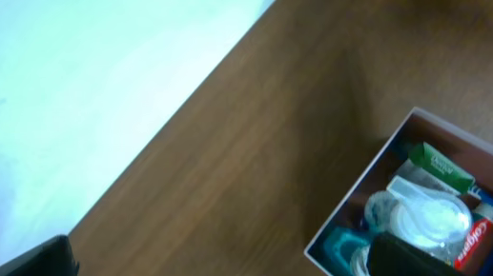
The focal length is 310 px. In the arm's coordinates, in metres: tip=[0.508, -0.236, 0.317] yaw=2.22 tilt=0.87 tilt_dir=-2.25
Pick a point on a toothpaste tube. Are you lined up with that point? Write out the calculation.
Toothpaste tube: pixel (485, 212)
Spot straight below the gripper: (291, 261)
Gap right in the picture ≈ 0.212 m
Gap up in the picture ≈ 0.050 m
Picture right, in the arm's axes = (cos(yaw), sin(yaw)) = (cos(2.22), sin(2.22)) = (-0.605, 0.797)
Picture up, in the arm's axes = (-sin(yaw), cos(yaw)) = (-0.797, -0.605)
Move = gap right × picture right + gap up × picture up = 0.212 × (-0.605, 0.797) + 0.050 × (-0.797, -0.605) = (-0.168, 0.139) m
Target = tip + move = (0.508, -0.236) + (-0.168, 0.139) = (0.340, -0.097) m
Length of the move = √((-0.168)² + 0.139²) = 0.218 m
Lined up (within 0.02 m)? 0.218 ≥ 0.02, so no
